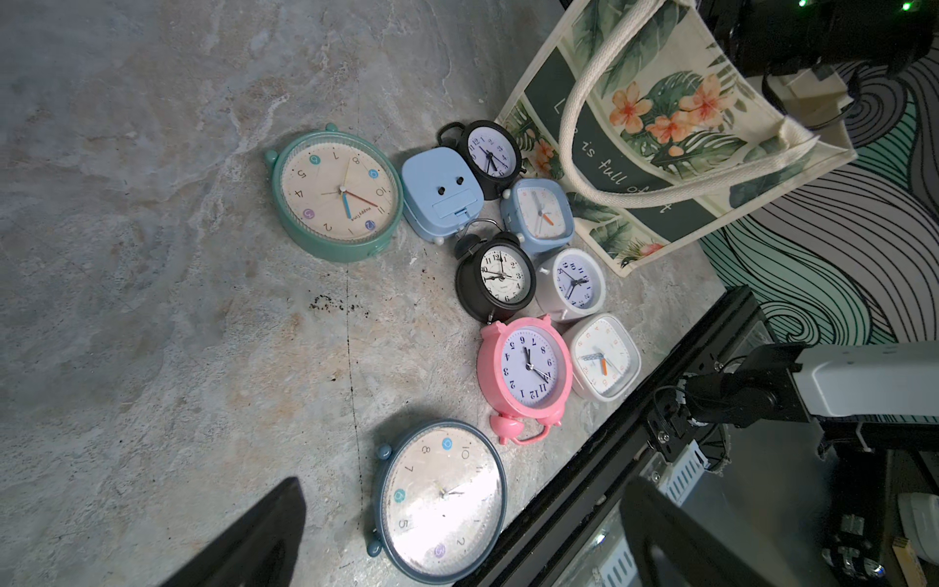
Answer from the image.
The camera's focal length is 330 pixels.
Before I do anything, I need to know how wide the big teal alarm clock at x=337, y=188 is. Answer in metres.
0.13 m
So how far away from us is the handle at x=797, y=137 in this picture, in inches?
11 in
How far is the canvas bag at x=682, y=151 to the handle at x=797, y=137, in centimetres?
8 cm
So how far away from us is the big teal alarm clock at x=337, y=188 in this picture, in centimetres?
34 cm
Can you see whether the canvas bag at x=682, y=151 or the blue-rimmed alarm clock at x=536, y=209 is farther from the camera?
the blue-rimmed alarm clock
